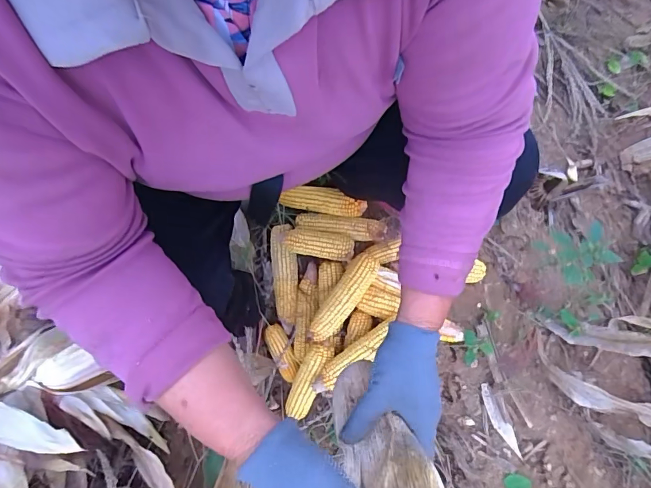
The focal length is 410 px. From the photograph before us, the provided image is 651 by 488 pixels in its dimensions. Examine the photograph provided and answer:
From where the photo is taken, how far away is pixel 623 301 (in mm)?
887

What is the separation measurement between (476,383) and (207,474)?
1.629ft

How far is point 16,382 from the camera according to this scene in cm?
55.4

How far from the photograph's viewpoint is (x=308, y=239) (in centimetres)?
79.3

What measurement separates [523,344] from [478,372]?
0.330ft

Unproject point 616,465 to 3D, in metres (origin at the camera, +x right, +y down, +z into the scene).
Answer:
(0.524, 0.400, 0.751)

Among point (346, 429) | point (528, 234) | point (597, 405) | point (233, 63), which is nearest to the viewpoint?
point (233, 63)

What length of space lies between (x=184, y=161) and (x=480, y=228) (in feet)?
0.892

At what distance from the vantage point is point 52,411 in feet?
1.984

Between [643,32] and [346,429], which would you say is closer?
[346,429]

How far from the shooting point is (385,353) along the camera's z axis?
0.388 m

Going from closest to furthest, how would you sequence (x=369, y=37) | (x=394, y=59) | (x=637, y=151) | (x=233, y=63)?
(x=233, y=63)
(x=369, y=37)
(x=394, y=59)
(x=637, y=151)

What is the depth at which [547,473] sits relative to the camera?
711 mm

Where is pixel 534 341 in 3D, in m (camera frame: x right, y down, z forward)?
(0.393, 0.183, 0.782)

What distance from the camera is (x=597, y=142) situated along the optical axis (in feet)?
3.484

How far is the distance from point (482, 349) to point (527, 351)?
0.088 m

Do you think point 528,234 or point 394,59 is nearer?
point 394,59

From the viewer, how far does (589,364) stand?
2.601ft

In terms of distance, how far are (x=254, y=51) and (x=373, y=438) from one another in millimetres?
312

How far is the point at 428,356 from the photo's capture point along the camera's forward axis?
0.383 m

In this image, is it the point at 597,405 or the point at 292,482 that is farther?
the point at 597,405

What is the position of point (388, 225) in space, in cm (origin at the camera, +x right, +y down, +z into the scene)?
(11.9, -3.5, 78.5)

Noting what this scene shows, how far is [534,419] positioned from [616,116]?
801 millimetres
